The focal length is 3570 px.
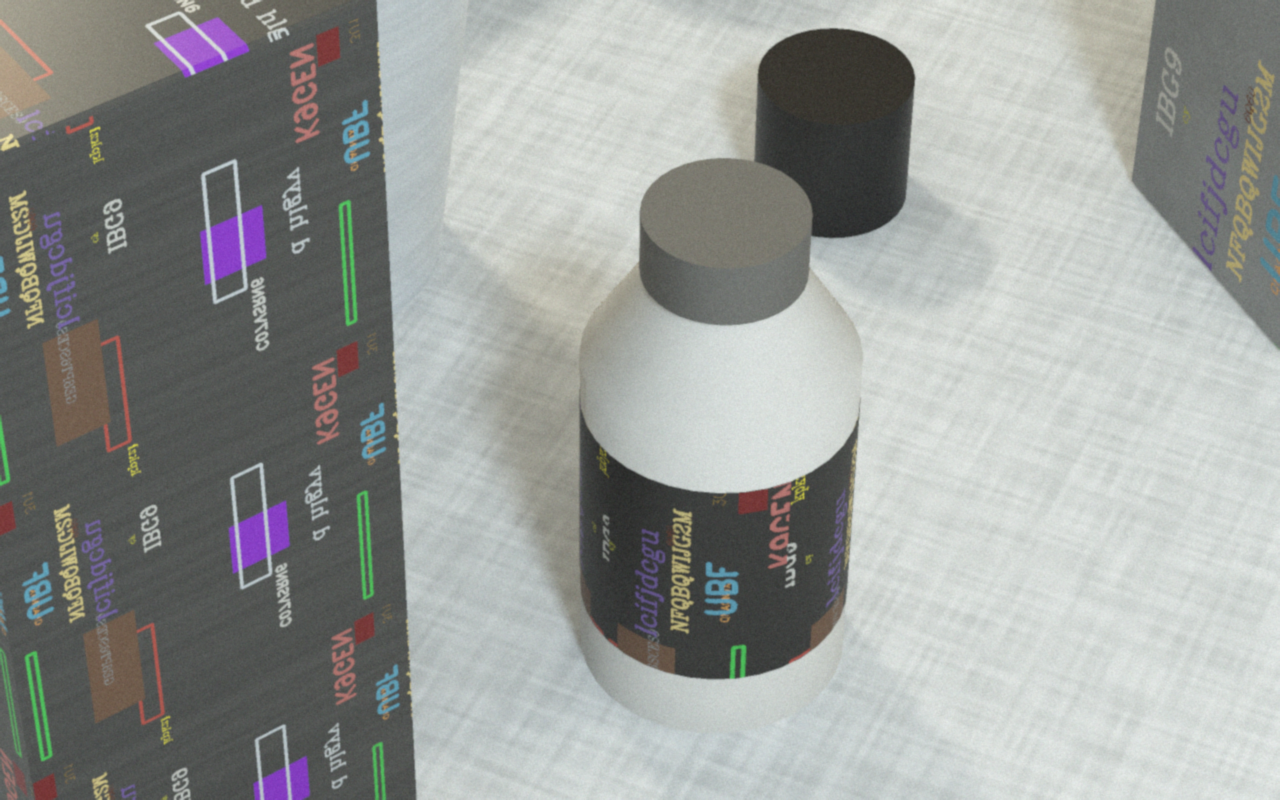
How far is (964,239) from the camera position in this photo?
0.781m

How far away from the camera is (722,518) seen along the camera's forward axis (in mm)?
635

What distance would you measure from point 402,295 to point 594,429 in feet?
0.425

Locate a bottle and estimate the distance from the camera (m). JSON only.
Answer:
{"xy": [717, 458], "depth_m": 0.625}

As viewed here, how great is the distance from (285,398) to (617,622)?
0.388 feet

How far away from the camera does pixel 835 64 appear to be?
774mm

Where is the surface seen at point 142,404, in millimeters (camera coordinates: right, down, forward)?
(-76, 1, 548)

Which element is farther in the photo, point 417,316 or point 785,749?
point 417,316

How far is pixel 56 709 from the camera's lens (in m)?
0.576

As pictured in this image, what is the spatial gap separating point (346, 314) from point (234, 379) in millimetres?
21

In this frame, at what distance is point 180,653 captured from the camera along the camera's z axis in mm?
587

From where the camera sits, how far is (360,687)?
62.2cm

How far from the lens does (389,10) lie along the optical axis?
69.4 cm

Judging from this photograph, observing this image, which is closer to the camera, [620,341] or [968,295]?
[620,341]

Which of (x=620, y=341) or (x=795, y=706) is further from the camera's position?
(x=795, y=706)

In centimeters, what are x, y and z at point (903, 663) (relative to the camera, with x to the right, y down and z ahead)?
(5.1, 5.1, 68.8)

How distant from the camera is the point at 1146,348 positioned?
0.755 meters

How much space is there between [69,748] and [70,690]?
0.013m
